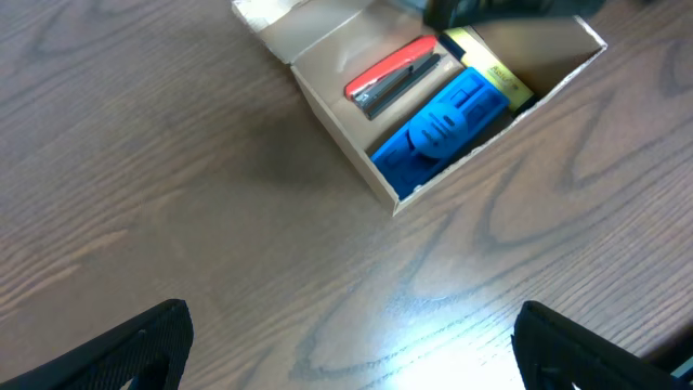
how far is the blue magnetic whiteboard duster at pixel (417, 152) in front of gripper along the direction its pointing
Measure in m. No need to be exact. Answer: 0.24 m
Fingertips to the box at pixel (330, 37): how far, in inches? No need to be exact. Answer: 11 in
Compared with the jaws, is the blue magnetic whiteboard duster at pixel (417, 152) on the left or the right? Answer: right
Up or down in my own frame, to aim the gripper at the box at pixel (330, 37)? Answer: up
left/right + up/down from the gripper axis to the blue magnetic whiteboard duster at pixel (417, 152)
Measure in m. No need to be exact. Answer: right: 0.06 m; down: 0.03 m
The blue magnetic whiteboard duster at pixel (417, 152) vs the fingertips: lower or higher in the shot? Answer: higher
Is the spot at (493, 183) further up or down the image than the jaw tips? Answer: up
